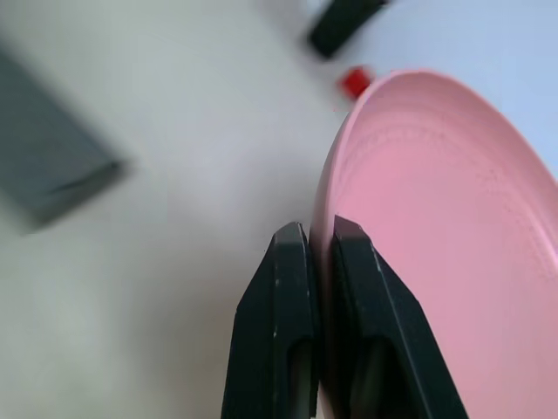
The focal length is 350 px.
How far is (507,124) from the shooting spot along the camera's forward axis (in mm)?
187

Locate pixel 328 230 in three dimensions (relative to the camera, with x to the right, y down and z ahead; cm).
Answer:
(1.2, 0.5, 7.8)

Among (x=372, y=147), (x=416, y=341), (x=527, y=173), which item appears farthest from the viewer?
(x=527, y=173)

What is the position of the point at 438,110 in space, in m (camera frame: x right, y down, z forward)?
(0.082, -0.049, 0.171)

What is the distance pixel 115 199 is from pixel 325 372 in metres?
0.188

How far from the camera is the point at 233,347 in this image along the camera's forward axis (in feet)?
0.194

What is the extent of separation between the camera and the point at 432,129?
174 millimetres

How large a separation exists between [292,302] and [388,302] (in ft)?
0.058

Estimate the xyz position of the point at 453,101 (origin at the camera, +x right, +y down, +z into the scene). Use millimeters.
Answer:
(90, -54, 171)

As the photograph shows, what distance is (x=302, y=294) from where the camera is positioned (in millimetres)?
64

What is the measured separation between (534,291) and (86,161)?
0.870ft

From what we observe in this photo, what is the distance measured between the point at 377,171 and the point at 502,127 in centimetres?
9.4

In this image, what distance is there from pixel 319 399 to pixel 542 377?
0.553ft

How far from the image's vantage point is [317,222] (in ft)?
0.277

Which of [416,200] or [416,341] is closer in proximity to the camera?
[416,341]

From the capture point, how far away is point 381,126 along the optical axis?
14.9 centimetres

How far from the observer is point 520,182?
0.198m

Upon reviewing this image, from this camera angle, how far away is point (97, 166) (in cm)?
19.2

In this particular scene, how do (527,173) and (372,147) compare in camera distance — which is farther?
(527,173)

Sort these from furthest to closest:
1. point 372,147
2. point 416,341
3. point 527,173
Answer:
1. point 527,173
2. point 372,147
3. point 416,341

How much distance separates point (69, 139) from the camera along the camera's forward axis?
192 mm
